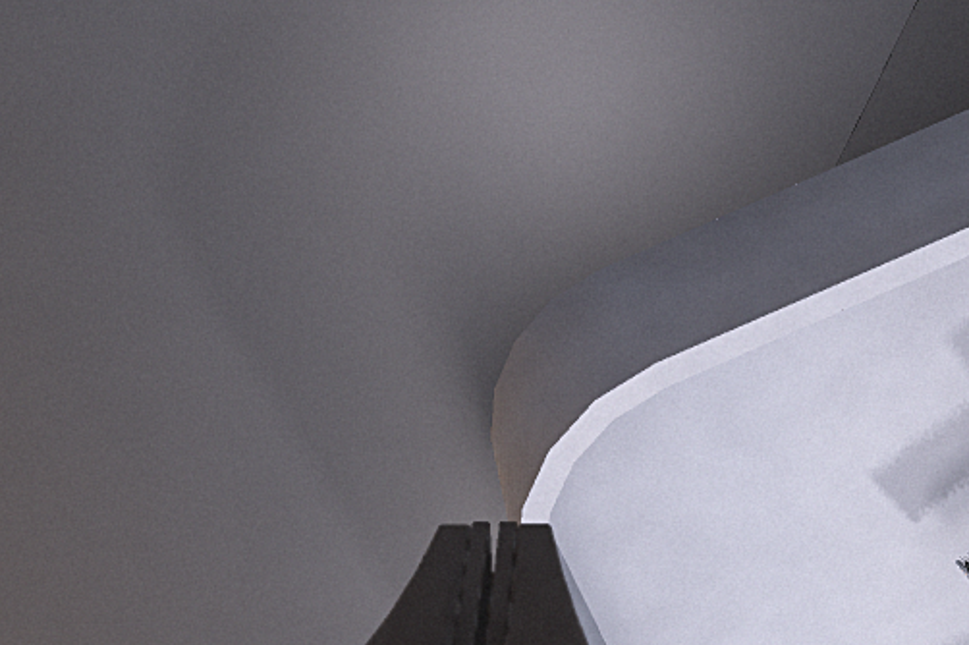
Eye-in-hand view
[request] Does the direction the gripper faces take it within 3 cm of pixel [497, 207]?
[reply] Yep
[request] Along the direction of approach, how far does the bin located at [890, 464] lie ahead of the tips? No need to be exact. Tell me briefly.
[reply] Something like 18 cm.
[request] Guess how far pixel [497, 207] is from the lens. No need to be exact. Tell me briefly.
[reply] It's roughly 25 cm from the lens.
[request] Lateral offset, tool tip to the bin located at [890, 464]? No need to be exact. Tell me briefly.
[reply] Something like 10 cm to the right.
